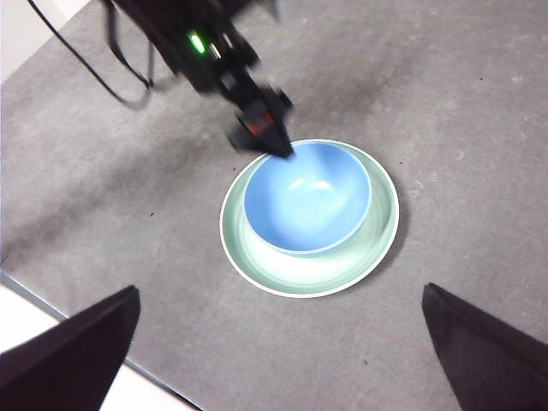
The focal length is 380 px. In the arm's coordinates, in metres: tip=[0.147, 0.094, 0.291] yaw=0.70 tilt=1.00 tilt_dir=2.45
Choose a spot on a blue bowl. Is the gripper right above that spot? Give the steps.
Blue bowl: at (306, 201)
Going straight down, the gripper lands at: (359, 409)
Gap right in the image ≈ -0.037 m
Gap up in the image ≈ 0.220 m
Image right, in the arm's axes = (cos(yaw), sin(yaw)) = (cos(0.70), sin(0.70)) = (0.765, 0.644)
Image up, in the arm's axes = (-sin(yaw), cos(yaw)) = (-0.644, 0.765)
Move = gap right * image right + gap up * image up = -0.037 * (0.765, 0.644) + 0.220 * (-0.644, 0.765) = (-0.170, 0.144) m
Goal = tip + move = (0.147, 0.094) + (-0.170, 0.144) = (-0.023, 0.238) m
Length of the move = sqrt((-0.170)^2 + 0.144^2) = 0.223 m
Lined up (within 0.02 m)? 0.223 >= 0.02, so no
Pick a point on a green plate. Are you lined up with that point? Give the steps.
Green plate: at (278, 273)
Going straight down, the gripper lands at: (359, 409)
Gap right in the image ≈ -0.073 m
Gap up in the image ≈ 0.132 m
Image right, in the arm's axes = (cos(yaw), sin(yaw)) = (cos(0.70), sin(0.70)) = (0.765, 0.644)
Image up, in the arm's axes = (-sin(yaw), cos(yaw)) = (-0.644, 0.765)
Move = gap right * image right + gap up * image up = -0.073 * (0.765, 0.644) + 0.132 * (-0.644, 0.765) = (-0.141, 0.054) m
Goal = tip + move = (0.147, 0.094) + (-0.141, 0.054) = (0.006, 0.148) m
Length of the move = sqrt((-0.141)^2 + 0.054^2) = 0.151 m
Lined up (within 0.02 m)? 0.151 >= 0.02, so no
